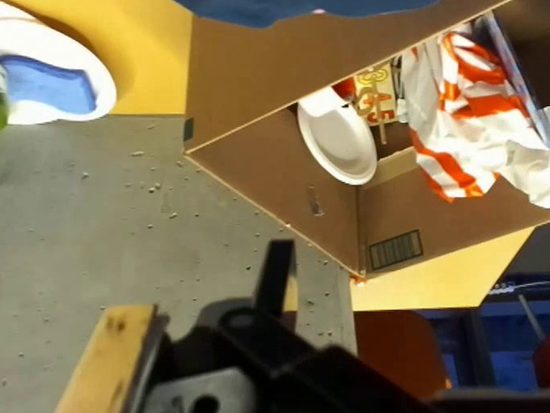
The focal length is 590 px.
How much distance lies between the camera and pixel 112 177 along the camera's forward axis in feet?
2.819

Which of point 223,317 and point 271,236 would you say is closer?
point 223,317

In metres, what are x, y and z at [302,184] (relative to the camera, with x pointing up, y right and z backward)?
(0.027, 0.035, -0.723)

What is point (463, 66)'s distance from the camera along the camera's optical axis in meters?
0.612

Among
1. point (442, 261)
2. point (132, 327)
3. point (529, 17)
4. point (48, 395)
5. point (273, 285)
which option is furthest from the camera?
point (442, 261)

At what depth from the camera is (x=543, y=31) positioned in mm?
623

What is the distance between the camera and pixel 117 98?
881mm

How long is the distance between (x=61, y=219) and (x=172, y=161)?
16.4 cm

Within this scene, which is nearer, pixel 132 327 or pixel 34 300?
pixel 132 327

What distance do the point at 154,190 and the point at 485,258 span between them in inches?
31.96

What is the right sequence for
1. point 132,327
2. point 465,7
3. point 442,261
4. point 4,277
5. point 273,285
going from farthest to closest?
point 442,261 > point 4,277 > point 465,7 > point 273,285 > point 132,327

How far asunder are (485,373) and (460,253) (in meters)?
2.200

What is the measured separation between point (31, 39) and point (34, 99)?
9.3 cm

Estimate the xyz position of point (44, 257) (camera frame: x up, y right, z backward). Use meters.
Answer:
(-0.065, -0.286, -0.795)

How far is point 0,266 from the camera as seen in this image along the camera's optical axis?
791 mm

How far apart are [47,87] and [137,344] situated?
30.93 inches

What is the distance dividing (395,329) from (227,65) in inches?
90.12

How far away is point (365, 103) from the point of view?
823 millimetres

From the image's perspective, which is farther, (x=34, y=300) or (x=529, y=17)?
(x=34, y=300)

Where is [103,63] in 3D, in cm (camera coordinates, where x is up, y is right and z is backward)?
(18.6, -21.9, -80.8)

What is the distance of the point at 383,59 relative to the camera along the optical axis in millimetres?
449

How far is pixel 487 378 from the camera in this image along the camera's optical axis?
125.21 inches

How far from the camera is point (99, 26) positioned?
77.4 cm
